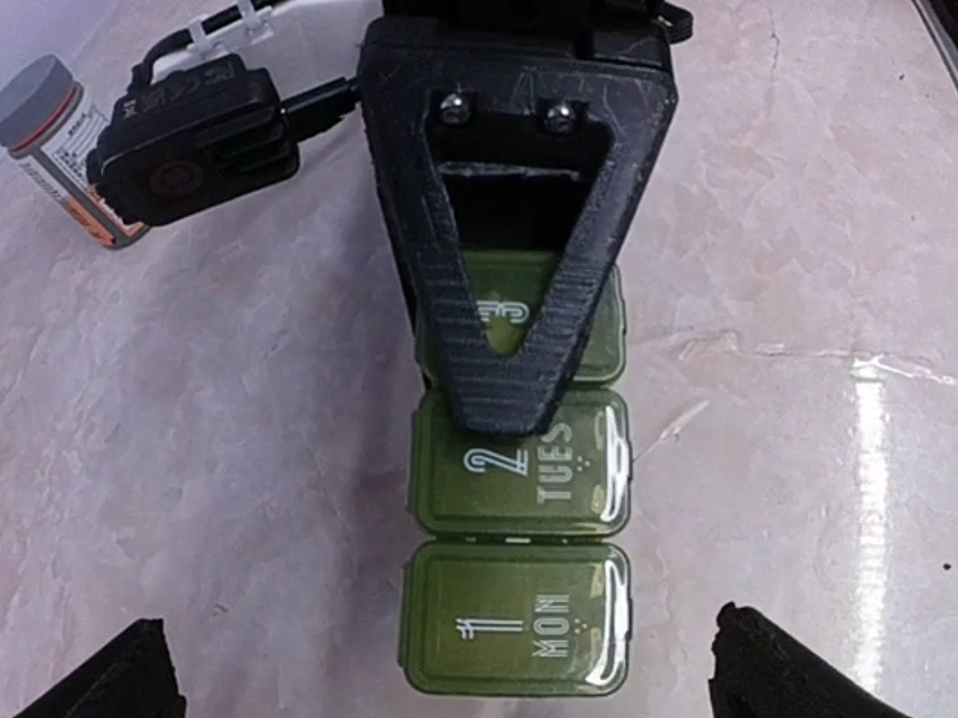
[request] Which direction, left or right, would a camera pan that heads away from the bottle seen at [42, 118]?
[reply] right
[request] Looking through the wrist camera, on which side of the gripper would you not find the bottle seen at [42, 118]: left or right?
[reply] right
